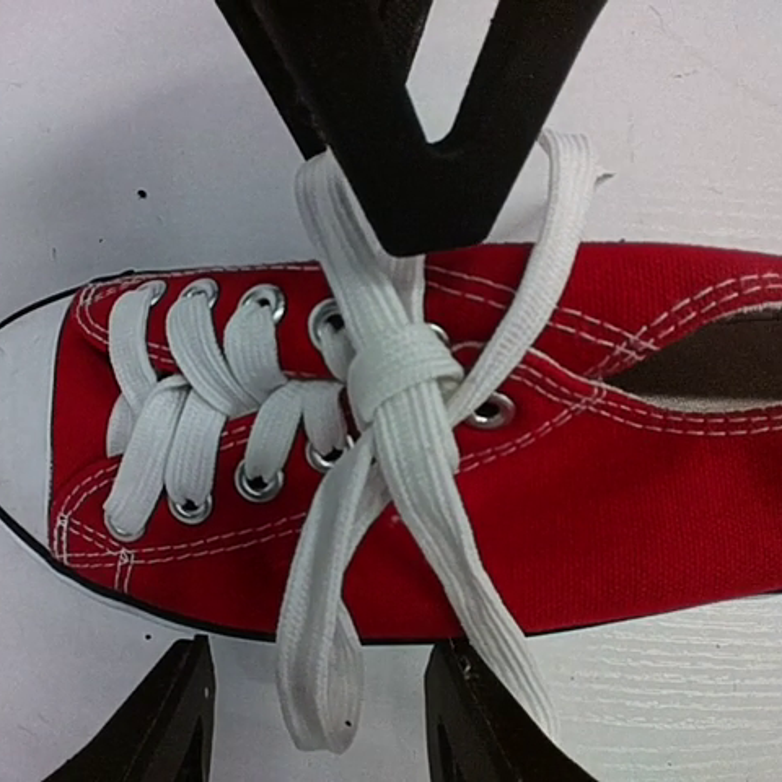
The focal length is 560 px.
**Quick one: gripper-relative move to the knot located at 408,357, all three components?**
0.4 inches to the right; 2.2 inches up; 0.4 inches forward

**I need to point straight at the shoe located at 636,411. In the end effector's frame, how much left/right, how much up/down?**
2.1 inches to the right; 1.8 inches up

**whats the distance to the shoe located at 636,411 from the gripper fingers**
Around 2.8 inches

